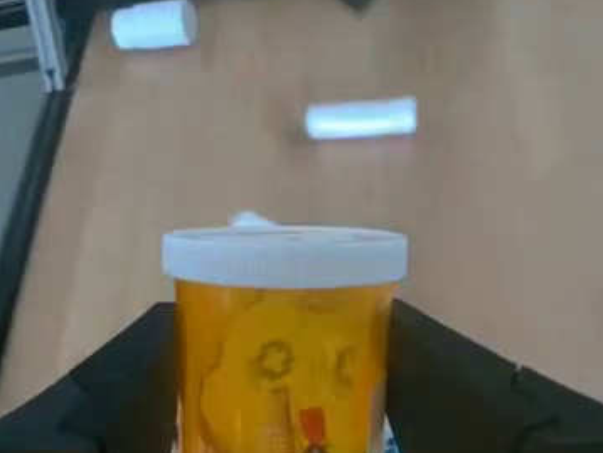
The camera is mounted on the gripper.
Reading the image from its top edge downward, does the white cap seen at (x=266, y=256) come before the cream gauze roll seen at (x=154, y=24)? no
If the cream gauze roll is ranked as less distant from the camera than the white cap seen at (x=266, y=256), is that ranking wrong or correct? wrong
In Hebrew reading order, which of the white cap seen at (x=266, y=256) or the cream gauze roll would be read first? the white cap
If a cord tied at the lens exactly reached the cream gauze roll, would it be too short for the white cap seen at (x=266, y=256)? no
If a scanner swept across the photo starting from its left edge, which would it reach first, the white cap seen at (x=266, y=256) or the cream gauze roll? the cream gauze roll
